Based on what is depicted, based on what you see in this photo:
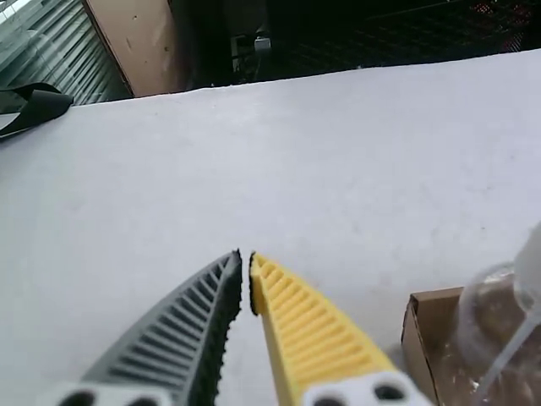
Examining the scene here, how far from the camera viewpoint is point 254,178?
0.330 meters

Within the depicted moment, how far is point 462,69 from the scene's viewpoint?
0.371m

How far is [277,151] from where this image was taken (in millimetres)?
348

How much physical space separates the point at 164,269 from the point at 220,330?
18.9 centimetres

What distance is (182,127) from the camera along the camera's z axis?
40.8cm

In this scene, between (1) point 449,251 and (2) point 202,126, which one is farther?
(2) point 202,126

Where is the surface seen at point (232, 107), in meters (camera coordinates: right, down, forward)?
(-0.039, -0.106, 0.414)

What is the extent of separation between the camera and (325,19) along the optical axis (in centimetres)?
62.3

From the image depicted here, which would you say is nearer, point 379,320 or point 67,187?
point 379,320

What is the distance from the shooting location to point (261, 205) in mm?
307

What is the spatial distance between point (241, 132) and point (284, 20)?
33.1cm

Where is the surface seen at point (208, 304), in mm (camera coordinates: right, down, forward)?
(-17, 27, 105)

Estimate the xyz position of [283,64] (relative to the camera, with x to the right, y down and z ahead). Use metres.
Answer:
(0.027, -0.246, 0.669)

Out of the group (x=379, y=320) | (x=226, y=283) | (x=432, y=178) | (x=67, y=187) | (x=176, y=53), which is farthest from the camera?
(x=176, y=53)

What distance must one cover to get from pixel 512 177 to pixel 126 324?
286 mm

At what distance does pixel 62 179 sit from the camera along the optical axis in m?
0.387

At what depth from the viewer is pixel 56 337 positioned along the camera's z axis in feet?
0.856

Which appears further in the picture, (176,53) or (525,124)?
(176,53)

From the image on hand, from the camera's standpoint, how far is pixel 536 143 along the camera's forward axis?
0.286 meters

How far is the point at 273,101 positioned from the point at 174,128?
110 millimetres

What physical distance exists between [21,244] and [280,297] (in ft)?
1.016

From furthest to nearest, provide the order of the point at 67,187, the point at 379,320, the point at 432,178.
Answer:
the point at 67,187 > the point at 432,178 > the point at 379,320

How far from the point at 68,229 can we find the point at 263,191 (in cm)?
17.5
